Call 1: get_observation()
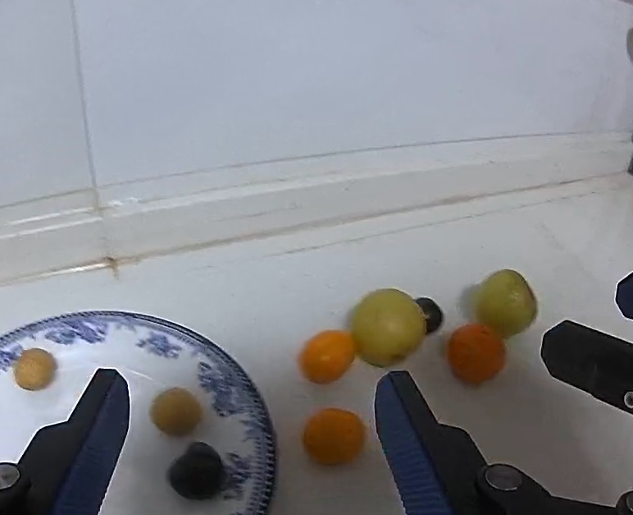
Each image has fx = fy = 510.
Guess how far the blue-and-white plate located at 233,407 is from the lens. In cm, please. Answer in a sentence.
The distance from the camera to the blue-and-white plate located at 233,407 is 28.0 centimeters.
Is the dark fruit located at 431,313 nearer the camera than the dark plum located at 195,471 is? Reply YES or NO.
NO.
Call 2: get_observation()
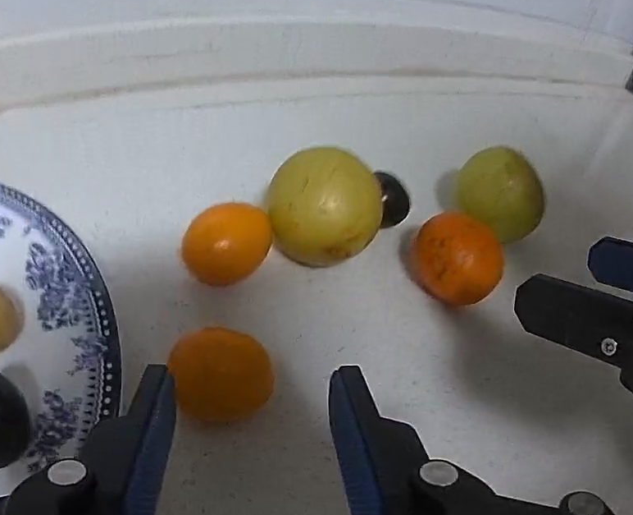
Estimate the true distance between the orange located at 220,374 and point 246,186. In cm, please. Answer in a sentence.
The straight-line distance between the orange located at 220,374 and point 246,186 is 12.4 centimeters.
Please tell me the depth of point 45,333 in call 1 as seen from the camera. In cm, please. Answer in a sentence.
The photo places point 45,333 in call 1 at a depth of 30.3 centimeters.
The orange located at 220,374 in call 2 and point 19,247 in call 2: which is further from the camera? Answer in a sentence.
As for the orange located at 220,374 in call 2 and point 19,247 in call 2, the farther away is point 19,247 in call 2.
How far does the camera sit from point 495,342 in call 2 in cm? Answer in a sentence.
The depth of point 495,342 in call 2 is 21.3 centimeters.
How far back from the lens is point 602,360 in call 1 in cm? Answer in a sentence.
The photo places point 602,360 in call 1 at a depth of 12.1 centimeters.
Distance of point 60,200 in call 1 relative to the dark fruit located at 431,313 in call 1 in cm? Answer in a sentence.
The Euclidean distance from the dark fruit located at 431,313 in call 1 to point 60,200 in call 1 measures 29.0 centimeters.
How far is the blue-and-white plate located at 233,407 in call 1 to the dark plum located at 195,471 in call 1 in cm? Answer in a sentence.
Between the blue-and-white plate located at 233,407 in call 1 and the dark plum located at 195,471 in call 1, the distance is 5.5 centimeters.
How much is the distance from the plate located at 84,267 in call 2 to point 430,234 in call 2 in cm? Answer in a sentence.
Taking depth into account, the plate located at 84,267 in call 2 and point 430,234 in call 2 are 14.0 centimeters apart.
